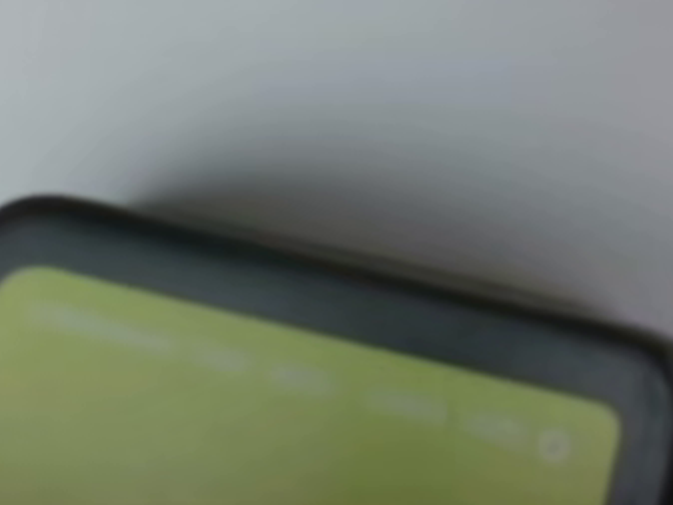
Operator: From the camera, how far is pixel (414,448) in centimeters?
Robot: 9.6 cm
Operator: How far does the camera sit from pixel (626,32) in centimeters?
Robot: 14.0 cm
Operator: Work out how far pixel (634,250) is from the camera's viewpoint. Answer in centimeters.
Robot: 13.8 cm
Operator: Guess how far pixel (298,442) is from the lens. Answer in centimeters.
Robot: 9.6 cm
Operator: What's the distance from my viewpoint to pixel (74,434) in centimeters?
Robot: 9.7 cm
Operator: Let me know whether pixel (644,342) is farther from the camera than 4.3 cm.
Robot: Yes
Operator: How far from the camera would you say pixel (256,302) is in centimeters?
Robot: 9.7 cm
